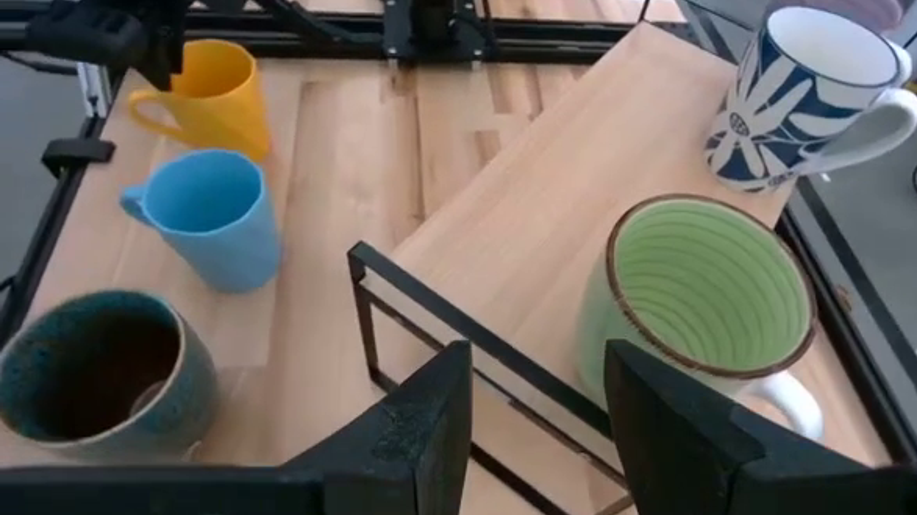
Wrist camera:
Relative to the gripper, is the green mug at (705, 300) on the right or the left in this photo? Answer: Right.
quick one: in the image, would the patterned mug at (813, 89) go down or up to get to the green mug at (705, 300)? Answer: Down.
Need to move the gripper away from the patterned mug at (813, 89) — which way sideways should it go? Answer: Left.
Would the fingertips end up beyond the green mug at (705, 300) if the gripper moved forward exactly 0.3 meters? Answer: Yes.
